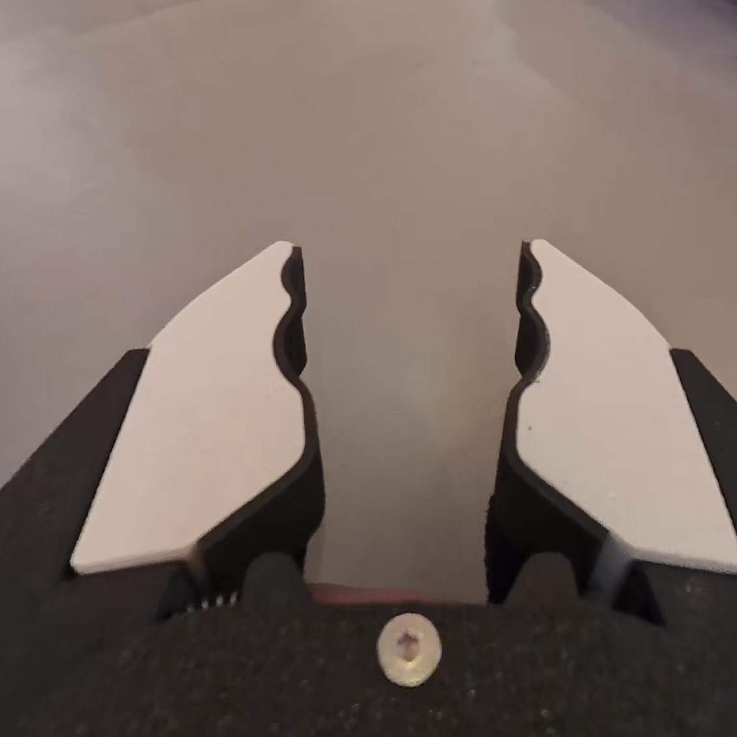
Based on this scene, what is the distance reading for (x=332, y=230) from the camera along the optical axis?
23.1 centimetres

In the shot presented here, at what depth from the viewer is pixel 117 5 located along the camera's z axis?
0.333 meters

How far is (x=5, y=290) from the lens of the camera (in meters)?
0.227

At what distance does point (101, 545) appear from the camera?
6.9 centimetres

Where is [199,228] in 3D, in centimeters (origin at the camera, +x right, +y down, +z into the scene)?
(-7.4, -6.6, 23.6)

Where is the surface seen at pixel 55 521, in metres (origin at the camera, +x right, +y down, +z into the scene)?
(-0.037, 0.017, 0.072)

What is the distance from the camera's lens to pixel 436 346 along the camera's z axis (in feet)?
0.659

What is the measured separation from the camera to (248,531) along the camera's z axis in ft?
0.233

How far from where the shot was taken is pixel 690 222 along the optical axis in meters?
0.218

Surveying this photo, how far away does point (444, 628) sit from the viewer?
0.055 meters

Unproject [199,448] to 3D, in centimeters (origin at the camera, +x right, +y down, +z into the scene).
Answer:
(-2.3, 1.0, 7.8)

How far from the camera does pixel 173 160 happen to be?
0.849 ft

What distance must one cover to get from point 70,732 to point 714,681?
5.5cm
